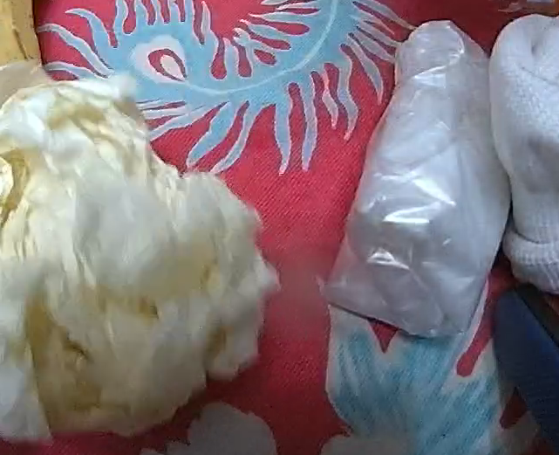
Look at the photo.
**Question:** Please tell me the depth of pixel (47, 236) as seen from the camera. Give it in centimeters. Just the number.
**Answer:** 7.7

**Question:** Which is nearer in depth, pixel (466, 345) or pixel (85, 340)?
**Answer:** pixel (85, 340)

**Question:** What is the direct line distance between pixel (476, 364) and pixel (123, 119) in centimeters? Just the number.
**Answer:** 9.0

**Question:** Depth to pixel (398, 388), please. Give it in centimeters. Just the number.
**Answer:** 11.1

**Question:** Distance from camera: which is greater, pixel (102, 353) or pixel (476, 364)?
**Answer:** pixel (476, 364)

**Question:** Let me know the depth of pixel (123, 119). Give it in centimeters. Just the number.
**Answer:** 9.0

